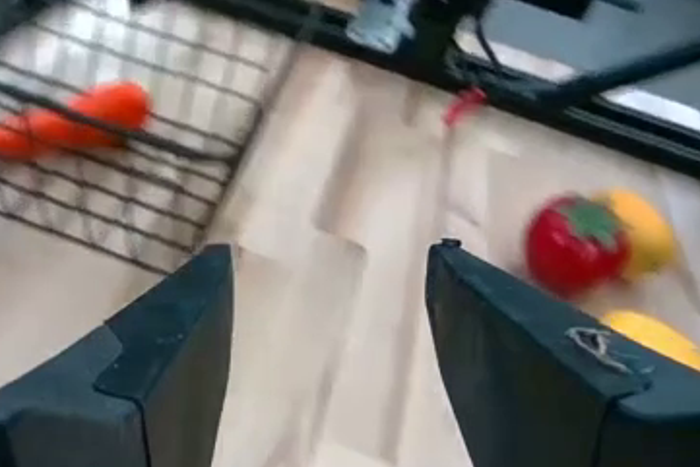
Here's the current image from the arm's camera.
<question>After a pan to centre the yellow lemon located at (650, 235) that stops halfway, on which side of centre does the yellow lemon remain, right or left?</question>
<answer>right</answer>
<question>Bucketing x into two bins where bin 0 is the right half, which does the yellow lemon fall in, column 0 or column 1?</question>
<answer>column 0</answer>
